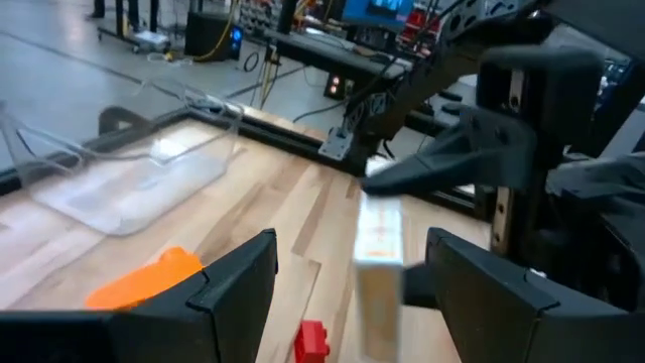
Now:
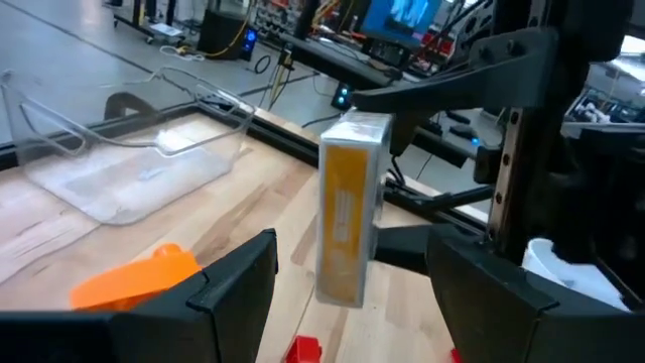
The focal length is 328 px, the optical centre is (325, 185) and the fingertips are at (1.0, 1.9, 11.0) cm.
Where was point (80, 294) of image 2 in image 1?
[94, 303]
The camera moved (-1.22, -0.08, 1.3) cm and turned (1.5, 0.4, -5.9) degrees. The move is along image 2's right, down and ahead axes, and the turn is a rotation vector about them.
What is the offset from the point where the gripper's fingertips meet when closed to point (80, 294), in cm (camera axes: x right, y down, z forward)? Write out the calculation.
In image 1: (94, 303)
Lens distortion: small
With the camera's turn undone = (94, 303) rotated by (-1.5, -0.4, 5.9) degrees = (77, 288)
Shift in y = 288 - 294 = -6 px, too small to triangulate
Depth ≈ 23.8 cm
Right of the camera ≈ -18.1 cm
Down from the camera ≈ 8.1 cm
From the fingertips = (right, down, depth) - fingertips = (-18.1, 8.1, 23.8) - (1.0, 1.9, 11.0) = (-19.1, 6.2, 12.8) cm
Would the fingertips close on that exact spot? no
